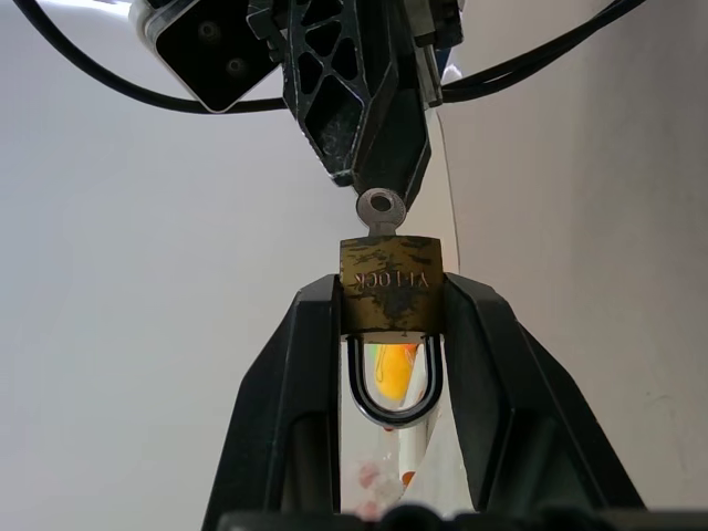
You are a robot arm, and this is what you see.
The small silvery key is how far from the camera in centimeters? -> about 10.5 cm
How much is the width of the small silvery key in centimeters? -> about 1.2 cm
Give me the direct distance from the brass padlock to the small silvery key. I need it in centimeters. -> about 2.1 cm
